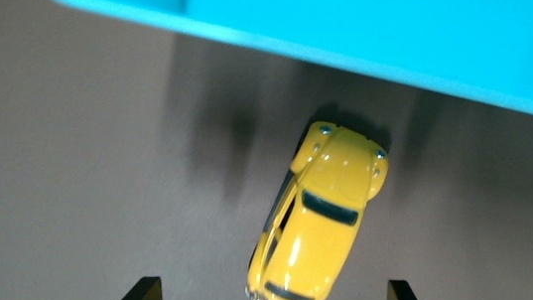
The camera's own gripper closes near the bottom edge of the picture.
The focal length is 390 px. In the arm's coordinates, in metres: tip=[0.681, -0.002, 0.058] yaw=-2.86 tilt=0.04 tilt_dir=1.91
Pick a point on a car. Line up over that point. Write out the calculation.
Car: at (318, 229)
Spot straight below the gripper: (280, 260)
Gap right in the image: about 0.019 m
Gap up in the image: about 0.015 m
Image right, in the arm's axes = (cos(yaw), sin(yaw)) = (cos(-2.86), sin(-2.86)) = (-0.961, -0.278)
Image up, in the arm's axes = (-sin(yaw), cos(yaw)) = (0.278, -0.961)
Move = gap right * image right + gap up * image up = 0.019 * (-0.961, -0.278) + 0.015 * (0.278, -0.961) = (-0.014, -0.020) m
Target = tip + move = (0.681, -0.002) + (-0.014, -0.020) = (0.667, -0.022) m
Distance to move = sqrt((-0.014)^2 + (-0.020)^2) = 0.024 m
Already lined up (within 0.02 m)? 0.024 >= 0.02, so no
